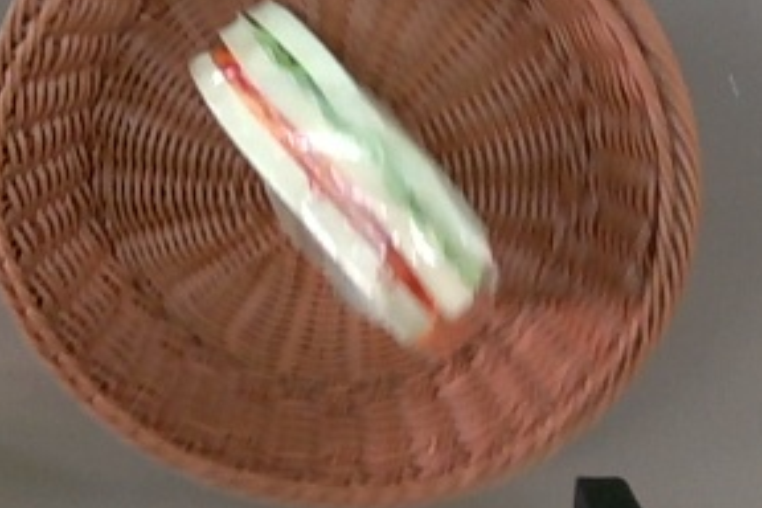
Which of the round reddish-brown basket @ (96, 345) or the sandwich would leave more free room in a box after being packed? the sandwich
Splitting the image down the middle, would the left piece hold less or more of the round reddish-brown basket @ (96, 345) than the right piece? more
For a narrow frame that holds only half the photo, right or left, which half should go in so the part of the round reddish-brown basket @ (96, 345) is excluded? right
